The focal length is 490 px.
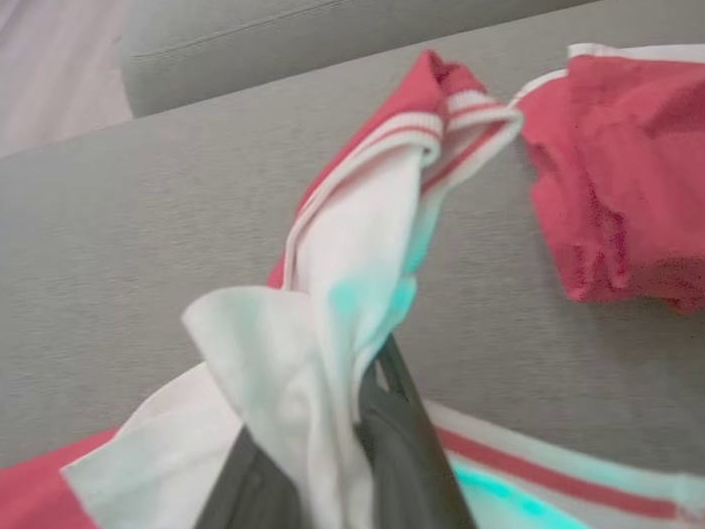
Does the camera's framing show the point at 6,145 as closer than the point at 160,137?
No

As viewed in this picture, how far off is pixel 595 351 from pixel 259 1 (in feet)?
1.649

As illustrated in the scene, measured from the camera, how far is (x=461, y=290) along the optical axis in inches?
9.67

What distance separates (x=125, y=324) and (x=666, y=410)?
0.907ft

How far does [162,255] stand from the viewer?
0.309m

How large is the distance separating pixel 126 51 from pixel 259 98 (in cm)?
30.6

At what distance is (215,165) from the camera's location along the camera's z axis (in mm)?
351

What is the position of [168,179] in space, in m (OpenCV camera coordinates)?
(-0.134, -0.062, 0.356)

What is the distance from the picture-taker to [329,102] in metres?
0.367

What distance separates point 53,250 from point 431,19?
1.370 feet

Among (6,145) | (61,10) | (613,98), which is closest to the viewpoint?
(613,98)

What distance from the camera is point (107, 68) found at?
4.252ft

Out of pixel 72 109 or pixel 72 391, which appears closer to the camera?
pixel 72 391

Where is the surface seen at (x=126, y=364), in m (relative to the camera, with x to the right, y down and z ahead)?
(-0.128, 0.056, 0.270)

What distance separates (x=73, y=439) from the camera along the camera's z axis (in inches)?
10.00

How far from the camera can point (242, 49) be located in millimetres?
551

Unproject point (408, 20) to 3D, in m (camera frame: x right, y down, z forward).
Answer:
(0.056, -0.250, 0.519)

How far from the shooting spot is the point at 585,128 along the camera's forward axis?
0.723 feet

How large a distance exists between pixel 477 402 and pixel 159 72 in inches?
21.24

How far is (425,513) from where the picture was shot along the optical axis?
0.060 metres

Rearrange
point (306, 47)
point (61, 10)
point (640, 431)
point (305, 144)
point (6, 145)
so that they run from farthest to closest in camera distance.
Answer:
point (61, 10)
point (6, 145)
point (306, 47)
point (305, 144)
point (640, 431)

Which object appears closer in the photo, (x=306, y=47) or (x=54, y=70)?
(x=306, y=47)

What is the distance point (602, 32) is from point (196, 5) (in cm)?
43.2
